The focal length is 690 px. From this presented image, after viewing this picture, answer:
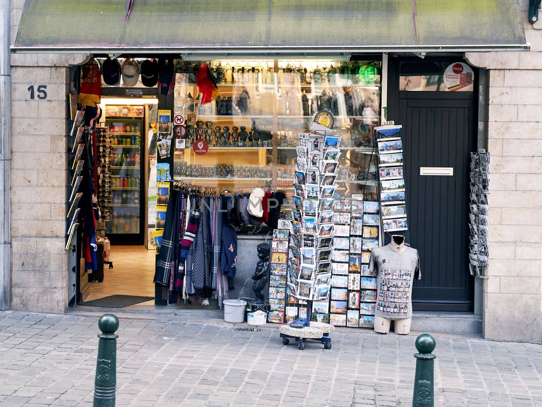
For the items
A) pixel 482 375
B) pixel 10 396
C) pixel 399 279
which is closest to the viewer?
pixel 10 396

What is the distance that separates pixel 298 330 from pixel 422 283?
2.03 meters

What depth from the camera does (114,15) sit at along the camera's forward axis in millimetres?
7740

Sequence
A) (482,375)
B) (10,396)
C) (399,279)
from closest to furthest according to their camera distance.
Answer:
(10,396) < (482,375) < (399,279)

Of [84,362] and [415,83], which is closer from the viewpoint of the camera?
[84,362]

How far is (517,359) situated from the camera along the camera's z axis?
24.7 ft

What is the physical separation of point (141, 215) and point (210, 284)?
6.49 meters

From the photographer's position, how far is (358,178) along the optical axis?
353 inches

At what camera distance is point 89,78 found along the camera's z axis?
925 cm

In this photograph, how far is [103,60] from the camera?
9294 millimetres

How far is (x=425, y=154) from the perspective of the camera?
865cm

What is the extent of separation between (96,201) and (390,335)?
15.6 ft

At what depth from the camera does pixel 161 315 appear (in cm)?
891

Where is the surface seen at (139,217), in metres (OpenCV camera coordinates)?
(-2.84, 0.30, 14.86)

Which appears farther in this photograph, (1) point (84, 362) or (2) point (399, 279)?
(2) point (399, 279)

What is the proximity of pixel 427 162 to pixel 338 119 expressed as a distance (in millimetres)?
1260

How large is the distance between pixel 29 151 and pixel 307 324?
13.5 feet

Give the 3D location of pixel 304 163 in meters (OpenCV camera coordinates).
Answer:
(0.38, -0.44, 7.74)

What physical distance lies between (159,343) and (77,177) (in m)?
2.66

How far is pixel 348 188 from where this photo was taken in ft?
29.5

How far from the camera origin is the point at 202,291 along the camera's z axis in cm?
883

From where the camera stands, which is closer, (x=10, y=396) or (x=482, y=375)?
(x=10, y=396)

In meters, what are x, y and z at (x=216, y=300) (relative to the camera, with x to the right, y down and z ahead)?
(-0.70, 1.27, 9.00)
